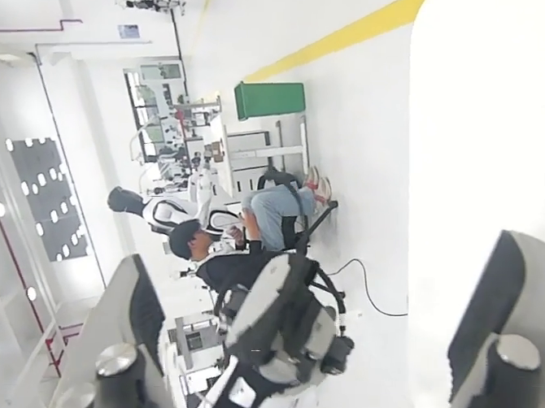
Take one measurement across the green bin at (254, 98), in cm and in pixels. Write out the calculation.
Real size ≈ 49.6 cm
Edge pixels: (235, 102), (304, 93)
Apparent size = √((304 − 235)² + (102 − 93)²) = 70 px
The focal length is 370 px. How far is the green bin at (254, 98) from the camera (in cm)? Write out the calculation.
Distance = focal length × real size / apparent size = 370 × 49.6 / 70 = 262.2 cm
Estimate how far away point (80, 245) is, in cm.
677.7
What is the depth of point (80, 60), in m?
6.267
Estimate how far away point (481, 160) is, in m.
0.369
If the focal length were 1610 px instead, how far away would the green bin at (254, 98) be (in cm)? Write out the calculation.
Distance = focal length × real size / apparent size = 1610 × 49.6 / 70 = 1140.8 cm
